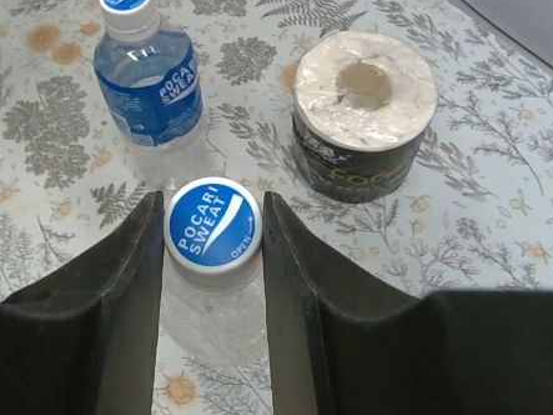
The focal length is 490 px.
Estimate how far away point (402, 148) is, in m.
0.328
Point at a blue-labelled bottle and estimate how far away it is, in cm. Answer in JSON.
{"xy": [146, 64], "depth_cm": 28.6}
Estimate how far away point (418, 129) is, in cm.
32.2
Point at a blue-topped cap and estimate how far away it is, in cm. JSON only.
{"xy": [212, 218], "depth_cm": 12.6}
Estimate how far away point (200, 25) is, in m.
0.526
